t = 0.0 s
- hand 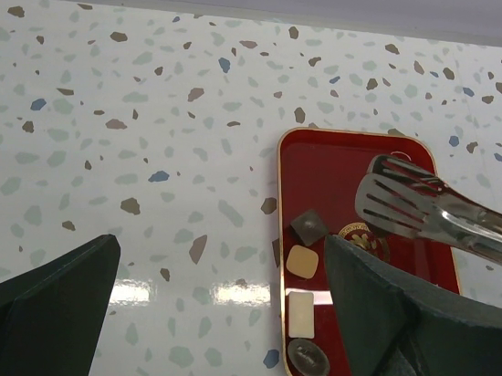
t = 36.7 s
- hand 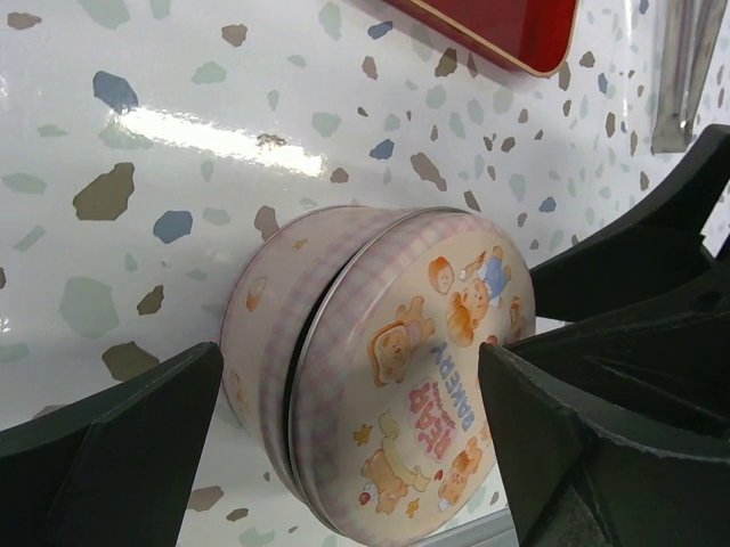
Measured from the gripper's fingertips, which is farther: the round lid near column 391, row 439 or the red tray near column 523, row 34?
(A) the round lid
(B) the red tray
(B)
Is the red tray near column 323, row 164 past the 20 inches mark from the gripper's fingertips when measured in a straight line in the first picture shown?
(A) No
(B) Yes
(A)
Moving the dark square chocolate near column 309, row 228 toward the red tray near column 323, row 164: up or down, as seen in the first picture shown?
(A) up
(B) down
(A)
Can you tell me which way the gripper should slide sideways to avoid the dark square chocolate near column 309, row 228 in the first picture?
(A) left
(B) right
(A)
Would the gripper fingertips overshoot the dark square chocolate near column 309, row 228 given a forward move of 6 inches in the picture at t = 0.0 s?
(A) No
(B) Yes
(B)
